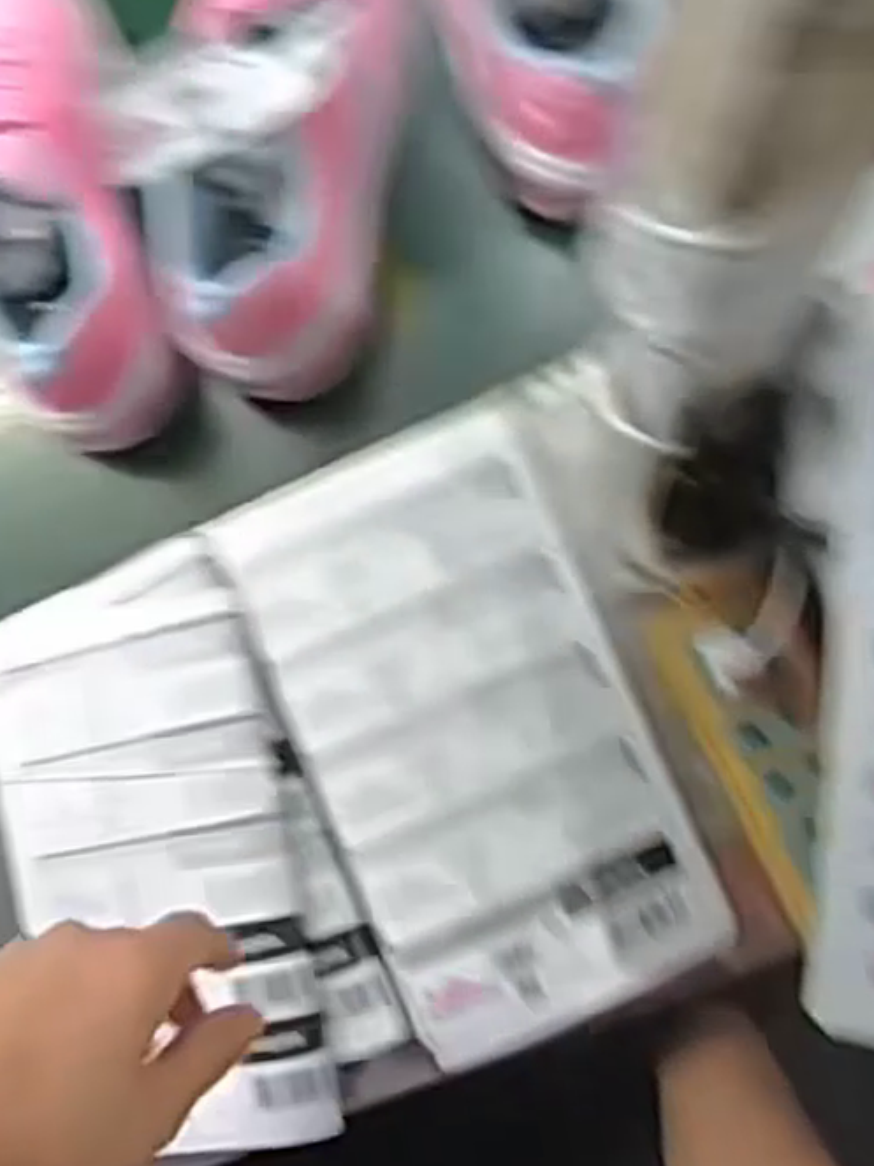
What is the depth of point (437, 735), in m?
0.52
